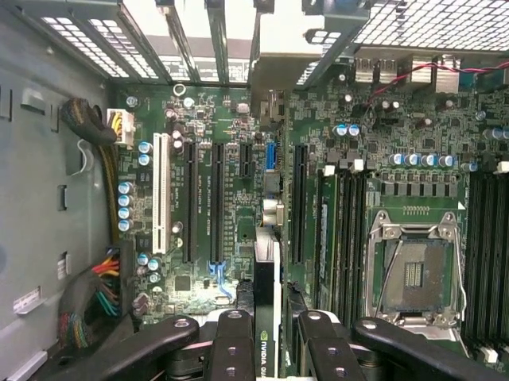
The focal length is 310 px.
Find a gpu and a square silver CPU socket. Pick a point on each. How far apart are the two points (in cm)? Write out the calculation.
Gpu: at (267, 309), depth: about 12.8 cm
Square silver CPU socket: at (413, 269), depth: about 24.7 cm
Difference in the image plane: about 12.2 cm
Depth difference = 24.7 - 12.8 = 11.9 cm
Straight-line distance = sqrt(difference in the image plane^2 + depth difference^2) = sqrt(12.2^2 + 11.9^2) = 17.0 cm
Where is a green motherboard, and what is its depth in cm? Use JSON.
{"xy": [239, 238], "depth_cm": 23.9}
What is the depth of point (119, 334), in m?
0.194
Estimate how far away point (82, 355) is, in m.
0.160
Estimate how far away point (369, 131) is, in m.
0.241
